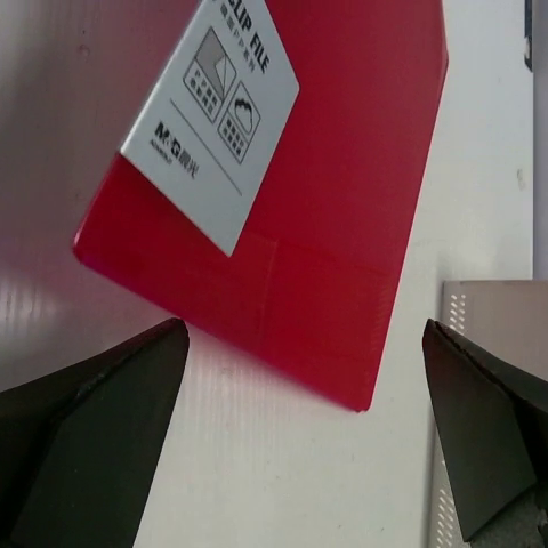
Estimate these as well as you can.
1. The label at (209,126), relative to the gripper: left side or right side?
Left.
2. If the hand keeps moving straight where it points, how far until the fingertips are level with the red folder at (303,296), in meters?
0.069 meters.
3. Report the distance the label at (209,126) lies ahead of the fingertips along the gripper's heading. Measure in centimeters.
2.6 centimeters.
